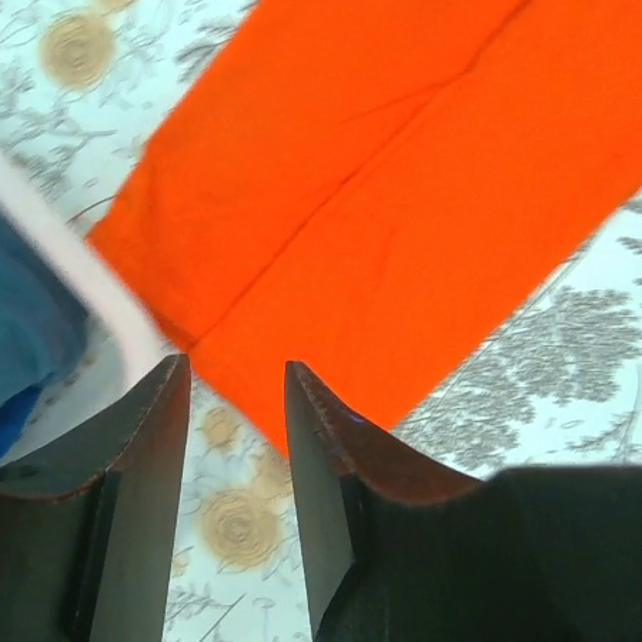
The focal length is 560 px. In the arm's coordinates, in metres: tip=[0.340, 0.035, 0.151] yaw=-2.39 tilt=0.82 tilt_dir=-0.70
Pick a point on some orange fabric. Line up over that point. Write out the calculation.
Orange fabric: at (414, 129)
Spot straight below the gripper: (273, 324)
Offset right in the picture ~ 0.067 m
Offset up in the picture ~ 0.095 m
Picture right, in the arm's axes = (cos(yaw), sin(yaw)) = (cos(-2.39), sin(-2.39)) = (-0.731, -0.683)
Picture up, in the arm's axes = (-sin(yaw), cos(yaw)) = (0.683, -0.731)
Move = offset right * picture right + offset up * picture up = 0.067 * (-0.731, -0.683) + 0.095 * (0.683, -0.731) = (0.016, -0.115) m
Goal = tip + move = (0.340, 0.035) + (0.016, -0.115) = (0.356, -0.080) m
Length of the move = sqrt(0.016**2 + (-0.115)**2) = 0.116 m
Lined up before moving (within 0.02 m)? 0.116 >= 0.02, so no
